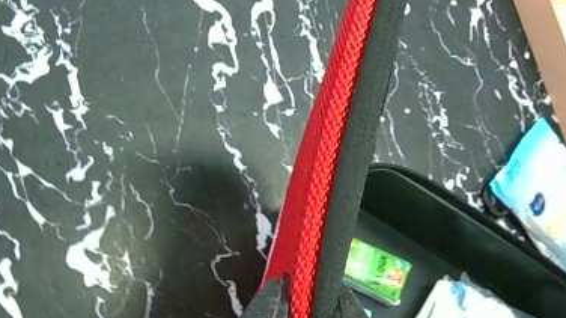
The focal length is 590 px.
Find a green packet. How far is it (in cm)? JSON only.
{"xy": [377, 273], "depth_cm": 44.8}
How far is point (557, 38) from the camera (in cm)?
54.7
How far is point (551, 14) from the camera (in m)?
0.544
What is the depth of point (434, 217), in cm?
44.4
